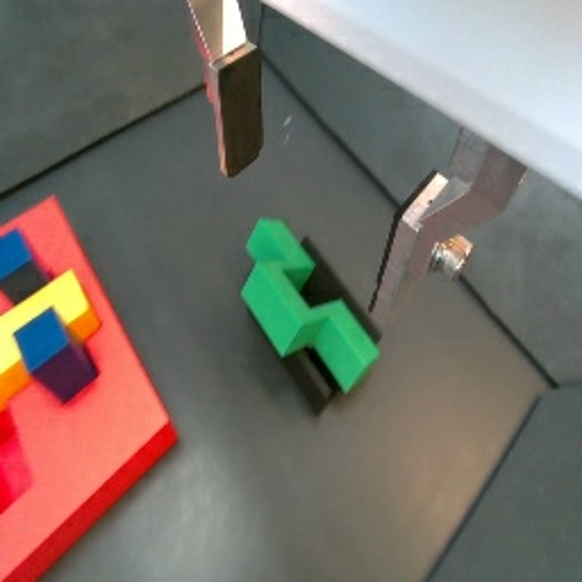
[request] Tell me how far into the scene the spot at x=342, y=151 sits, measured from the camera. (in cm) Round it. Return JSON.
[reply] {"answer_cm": 52}
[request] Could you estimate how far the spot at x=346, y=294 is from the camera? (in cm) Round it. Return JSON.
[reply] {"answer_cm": 38}
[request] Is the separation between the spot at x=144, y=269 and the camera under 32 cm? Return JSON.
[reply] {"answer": false}
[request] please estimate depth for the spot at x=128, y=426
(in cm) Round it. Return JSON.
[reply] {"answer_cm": 29}
